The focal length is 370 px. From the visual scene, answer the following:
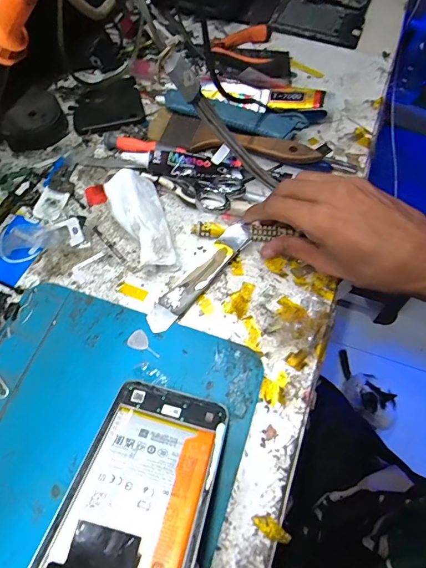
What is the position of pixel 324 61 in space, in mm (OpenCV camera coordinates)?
(138, -276, 459)

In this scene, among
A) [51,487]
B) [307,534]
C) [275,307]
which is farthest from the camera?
[307,534]

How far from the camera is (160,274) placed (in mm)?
312

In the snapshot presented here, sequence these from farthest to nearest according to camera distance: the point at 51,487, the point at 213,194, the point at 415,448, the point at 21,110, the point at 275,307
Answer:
1. the point at 415,448
2. the point at 21,110
3. the point at 213,194
4. the point at 275,307
5. the point at 51,487

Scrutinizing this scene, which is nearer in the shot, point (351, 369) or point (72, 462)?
point (72, 462)

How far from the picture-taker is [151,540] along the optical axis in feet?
0.64

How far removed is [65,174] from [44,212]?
0.05 metres

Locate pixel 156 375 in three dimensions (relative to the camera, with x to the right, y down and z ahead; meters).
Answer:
(-0.041, 0.067, 0.271)

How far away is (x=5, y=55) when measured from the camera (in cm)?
26.5

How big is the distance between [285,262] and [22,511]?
0.26 metres

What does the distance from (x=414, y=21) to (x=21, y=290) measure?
40.89 inches

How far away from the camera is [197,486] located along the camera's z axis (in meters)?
0.21

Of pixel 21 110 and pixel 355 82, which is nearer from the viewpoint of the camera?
pixel 21 110

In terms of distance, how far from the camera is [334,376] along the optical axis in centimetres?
112.9

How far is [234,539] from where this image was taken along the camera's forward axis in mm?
227

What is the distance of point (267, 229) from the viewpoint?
1.047ft

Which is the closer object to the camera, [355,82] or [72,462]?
[72,462]

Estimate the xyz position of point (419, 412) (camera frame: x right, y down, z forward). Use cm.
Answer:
(61.6, 38.3, 110.7)

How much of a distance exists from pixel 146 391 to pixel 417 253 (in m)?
0.20

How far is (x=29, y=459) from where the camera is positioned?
0.24 m

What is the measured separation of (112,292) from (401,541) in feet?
1.10

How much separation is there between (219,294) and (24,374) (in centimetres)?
15.8

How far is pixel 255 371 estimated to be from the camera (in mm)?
272
